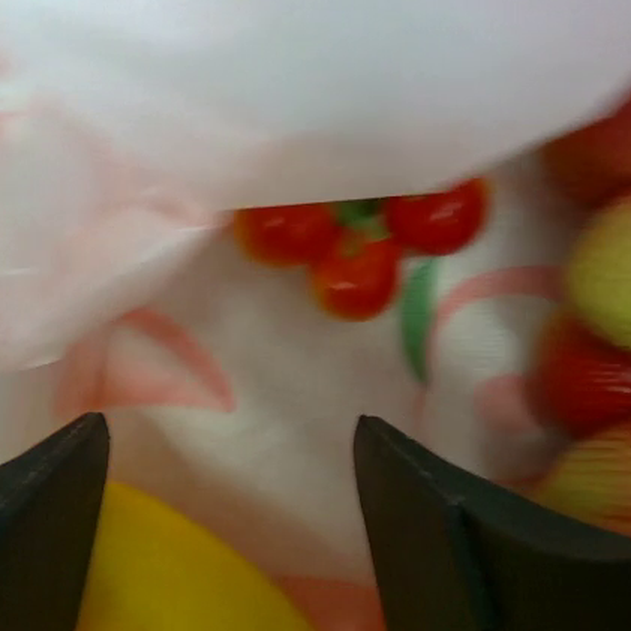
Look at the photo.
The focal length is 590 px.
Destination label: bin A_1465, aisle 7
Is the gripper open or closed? The gripper is open, with its fingers apart.
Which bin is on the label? The label gives bin A_1465.
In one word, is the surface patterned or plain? Patterned
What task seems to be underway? Handling fruit or vegetables
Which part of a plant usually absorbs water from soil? The roots
Depth of the glossy yellow mango at (191, 624) from the viewer, in millimetres? 117 mm
